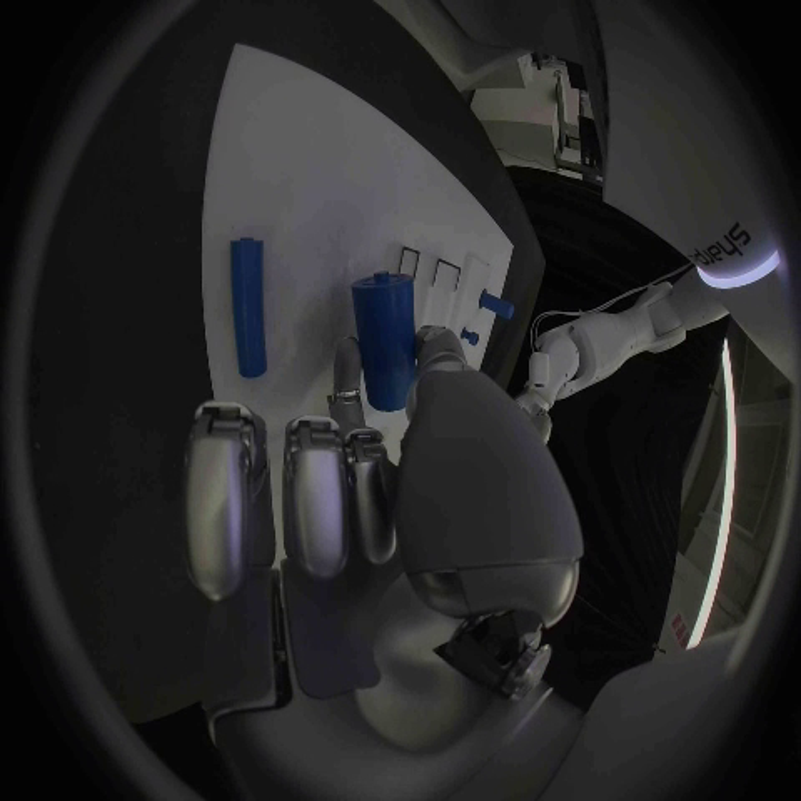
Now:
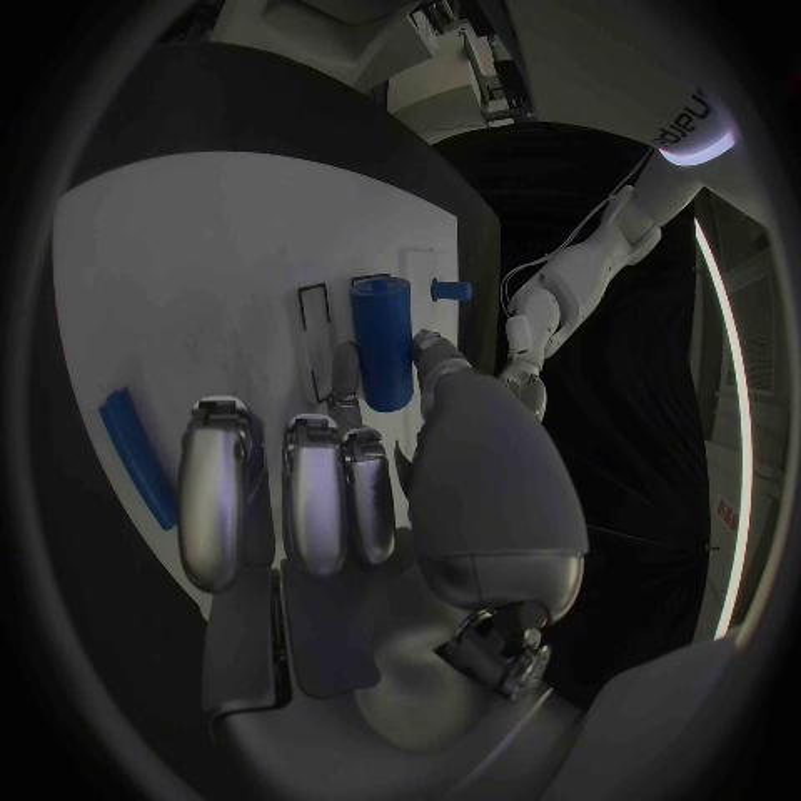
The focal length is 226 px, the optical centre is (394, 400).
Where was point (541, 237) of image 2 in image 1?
[579, 296]
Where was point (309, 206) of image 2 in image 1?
[419, 186]
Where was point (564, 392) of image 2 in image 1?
[561, 445]
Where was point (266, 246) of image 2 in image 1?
[384, 200]
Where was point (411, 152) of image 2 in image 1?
[495, 177]
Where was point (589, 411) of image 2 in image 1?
[579, 472]
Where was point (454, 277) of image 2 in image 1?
[499, 295]
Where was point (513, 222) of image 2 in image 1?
[557, 270]
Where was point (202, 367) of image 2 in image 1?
[315, 264]
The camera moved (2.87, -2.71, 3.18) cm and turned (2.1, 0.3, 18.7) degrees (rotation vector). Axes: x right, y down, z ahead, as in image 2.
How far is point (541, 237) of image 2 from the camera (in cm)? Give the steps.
In image 1: (579, 296)
Lens distortion: too large to triangulate
Depth by eye ≈ 80.8 cm
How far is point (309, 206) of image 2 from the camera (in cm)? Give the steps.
In image 1: (419, 186)
Lens distortion: too large to triangulate
Depth by eye ≈ 11.4 cm
